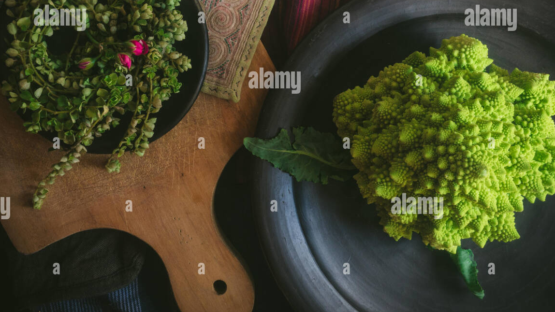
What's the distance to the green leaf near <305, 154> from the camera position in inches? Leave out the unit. 14.0
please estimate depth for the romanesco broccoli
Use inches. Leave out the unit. 11.7
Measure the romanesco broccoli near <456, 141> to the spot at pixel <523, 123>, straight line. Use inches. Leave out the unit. 2.1
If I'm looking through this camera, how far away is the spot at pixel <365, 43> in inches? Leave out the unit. 14.7
